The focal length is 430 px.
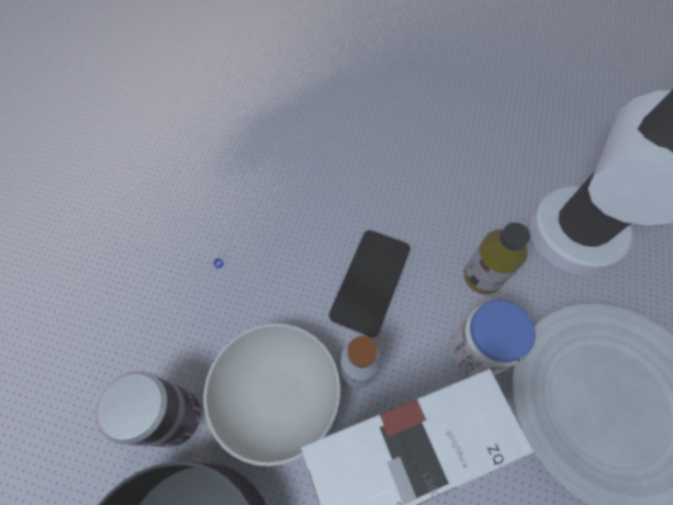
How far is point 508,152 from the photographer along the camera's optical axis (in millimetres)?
680

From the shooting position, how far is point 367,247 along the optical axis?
1.965ft

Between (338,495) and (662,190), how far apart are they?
0.413m

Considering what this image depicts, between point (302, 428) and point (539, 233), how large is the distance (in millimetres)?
400

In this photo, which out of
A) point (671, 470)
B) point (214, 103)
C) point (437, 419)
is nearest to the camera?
point (437, 419)

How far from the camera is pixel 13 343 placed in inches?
21.70

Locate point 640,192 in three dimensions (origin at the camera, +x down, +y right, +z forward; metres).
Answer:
(-0.061, 0.310, 0.438)

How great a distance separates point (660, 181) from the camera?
41.7 cm

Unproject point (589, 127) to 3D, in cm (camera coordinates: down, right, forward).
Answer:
(-20.3, 41.1, 70.0)

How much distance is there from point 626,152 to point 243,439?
0.501 metres

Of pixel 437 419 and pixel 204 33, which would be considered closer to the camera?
pixel 437 419

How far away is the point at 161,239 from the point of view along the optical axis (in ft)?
2.018

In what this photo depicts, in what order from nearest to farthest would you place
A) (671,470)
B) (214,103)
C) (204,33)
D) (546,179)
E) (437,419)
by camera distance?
1. (437,419)
2. (671,470)
3. (546,179)
4. (214,103)
5. (204,33)

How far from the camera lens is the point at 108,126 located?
0.707 m

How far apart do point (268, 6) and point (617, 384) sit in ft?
2.813

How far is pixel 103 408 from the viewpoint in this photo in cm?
40.0

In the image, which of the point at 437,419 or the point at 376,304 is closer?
the point at 437,419

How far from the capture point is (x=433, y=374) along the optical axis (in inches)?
20.92

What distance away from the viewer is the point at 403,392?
1.714ft

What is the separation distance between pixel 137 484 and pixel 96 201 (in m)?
0.411

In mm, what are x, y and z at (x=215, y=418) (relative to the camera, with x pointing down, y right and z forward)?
(182, -132, 469)

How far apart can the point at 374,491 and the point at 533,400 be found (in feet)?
0.967
